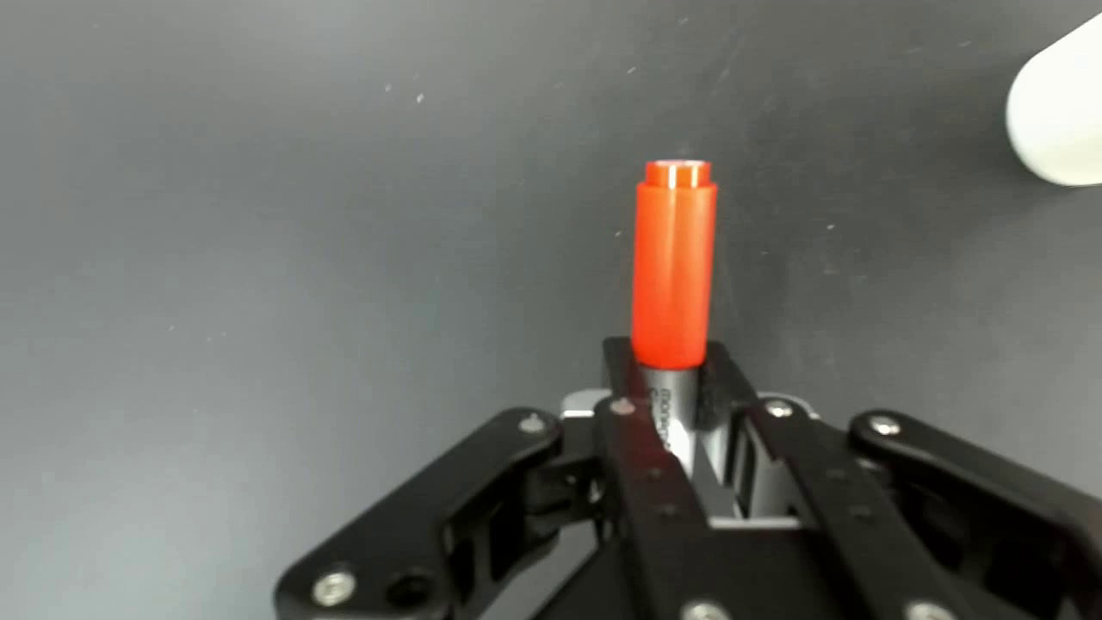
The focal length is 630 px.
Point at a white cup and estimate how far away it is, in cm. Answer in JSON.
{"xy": [1063, 112], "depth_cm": 24.2}
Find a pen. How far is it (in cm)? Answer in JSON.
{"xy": [675, 266], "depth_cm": 14.9}
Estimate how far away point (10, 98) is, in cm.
24.0
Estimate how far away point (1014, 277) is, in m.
0.265
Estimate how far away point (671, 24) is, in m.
0.253
